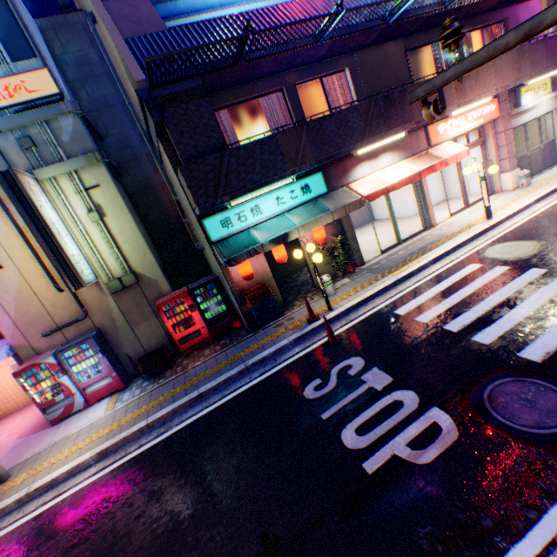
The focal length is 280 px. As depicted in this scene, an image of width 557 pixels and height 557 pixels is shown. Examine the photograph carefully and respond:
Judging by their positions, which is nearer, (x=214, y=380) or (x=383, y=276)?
(x=214, y=380)

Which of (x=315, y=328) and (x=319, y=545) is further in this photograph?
(x=315, y=328)

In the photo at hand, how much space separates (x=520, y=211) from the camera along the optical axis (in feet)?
34.8

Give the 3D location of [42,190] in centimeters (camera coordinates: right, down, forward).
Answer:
(-692, -259, 816)

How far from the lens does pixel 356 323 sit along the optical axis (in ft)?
25.9

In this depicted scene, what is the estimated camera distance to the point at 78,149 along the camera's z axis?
8.69m

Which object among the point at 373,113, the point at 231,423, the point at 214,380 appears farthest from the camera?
the point at 373,113

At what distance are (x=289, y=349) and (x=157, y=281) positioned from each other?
214 inches

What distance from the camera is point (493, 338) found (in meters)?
5.46

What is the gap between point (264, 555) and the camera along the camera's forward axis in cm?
360

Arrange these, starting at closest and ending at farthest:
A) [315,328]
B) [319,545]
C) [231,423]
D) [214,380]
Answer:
[319,545] < [231,423] < [214,380] < [315,328]

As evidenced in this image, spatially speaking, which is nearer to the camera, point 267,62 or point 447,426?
point 447,426

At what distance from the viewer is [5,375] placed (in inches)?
430

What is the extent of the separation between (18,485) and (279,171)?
10.2 metres

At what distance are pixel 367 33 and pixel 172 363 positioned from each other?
12475 millimetres

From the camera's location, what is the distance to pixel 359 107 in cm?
858

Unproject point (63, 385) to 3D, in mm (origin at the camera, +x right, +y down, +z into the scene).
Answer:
(-6749, 3341, 8727)

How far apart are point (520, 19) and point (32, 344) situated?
2295 centimetres

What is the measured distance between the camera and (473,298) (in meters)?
6.91

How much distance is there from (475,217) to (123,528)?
568 inches

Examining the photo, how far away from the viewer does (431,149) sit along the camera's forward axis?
36.0 ft

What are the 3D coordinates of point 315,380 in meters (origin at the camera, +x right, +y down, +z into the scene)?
(0.84, 2.33, 6.33)

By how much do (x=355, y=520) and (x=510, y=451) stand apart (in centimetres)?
220
